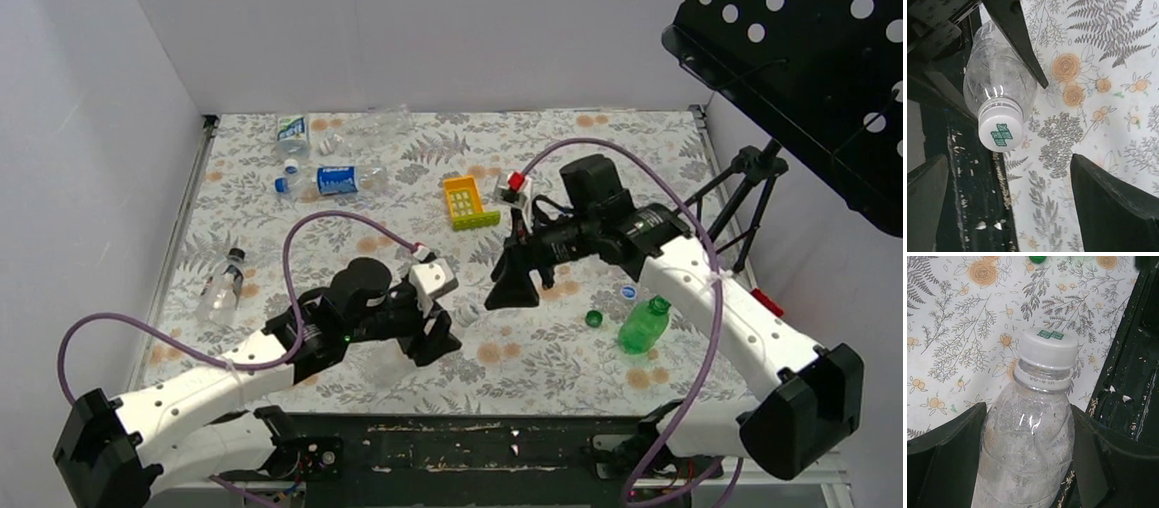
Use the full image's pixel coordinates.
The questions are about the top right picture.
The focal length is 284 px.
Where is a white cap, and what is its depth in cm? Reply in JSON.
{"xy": [999, 128], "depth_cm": 18.1}
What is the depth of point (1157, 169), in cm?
31.2
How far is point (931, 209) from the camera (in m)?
0.12
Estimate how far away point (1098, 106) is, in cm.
35.2
